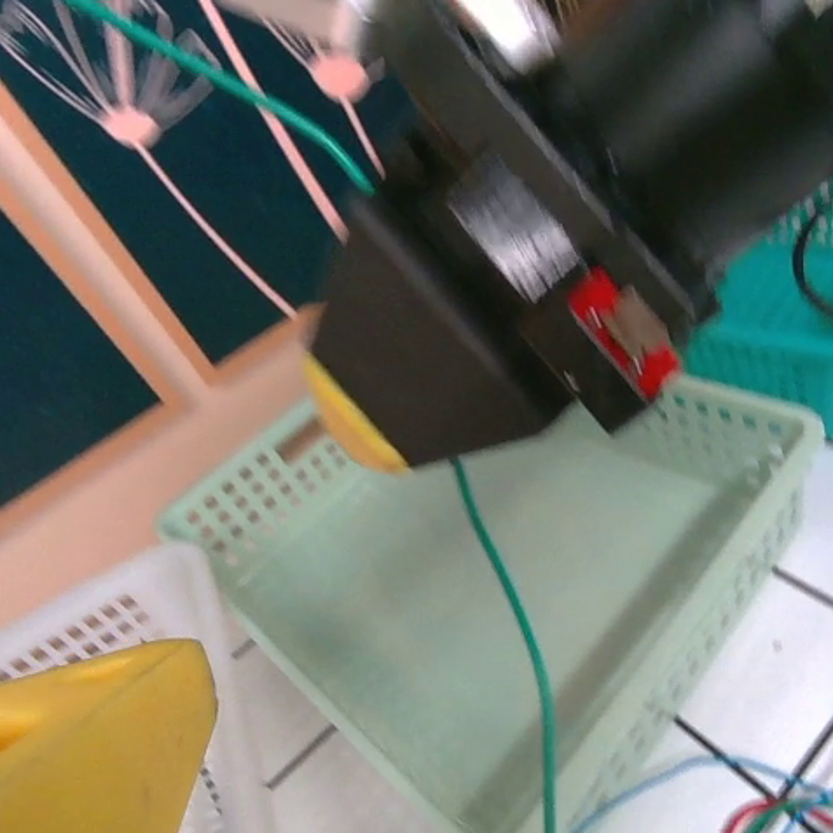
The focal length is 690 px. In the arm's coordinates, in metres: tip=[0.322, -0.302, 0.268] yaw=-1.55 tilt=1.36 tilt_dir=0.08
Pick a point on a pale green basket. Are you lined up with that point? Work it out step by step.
Pale green basket: at (638, 540)
Spot straight below the gripper: below the image
Gap right in the image ≈ 0.001 m
Gap up in the image ≈ 0.230 m
Image right, in the arm's axes = (cos(yaw), sin(yaw)) = (cos(-1.55), sin(-1.55)) = (0.021, -1.000)
Image up, in the arm's axes = (-sin(yaw), cos(yaw)) = (1.000, 0.021)
Move = gap right × image right + gap up × image up = 0.001 × (0.021, -1.000) + 0.230 × (1.000, 0.021) = (0.230, 0.004) m
Goal = tip + move = (0.322, -0.302) + (0.230, 0.004) = (0.552, -0.298) m
Length of the move = √(0.230² + 0.004²) = 0.230 m
Lined up (within 0.02 m)? 0.230 ≥ 0.02, so no
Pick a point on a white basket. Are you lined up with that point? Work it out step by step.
White basket: at (161, 594)
Spot straight below the gripper: below the image
Gap right in the image ≈ -0.265 m
Gap up in the image ≈ 0.191 m
Image right, in the arm's axes = (cos(yaw), sin(yaw)) = (cos(-1.55), sin(-1.55)) = (0.021, -1.000)
Image up, in the arm's axes = (-sin(yaw), cos(yaw)) = (1.000, 0.021)
Move = gap right × image right + gap up × image up = -0.265 × (0.021, -1.000) + 0.191 × (1.000, 0.021) = (0.185, 0.269) m
Goal = tip + move = (0.322, -0.302) + (0.185, 0.269) = (0.507, -0.033) m
Length of the move = √(0.185² + 0.269²) = 0.326 m
Lined up (within 0.02 m)? 0.326 ≥ 0.02, so no
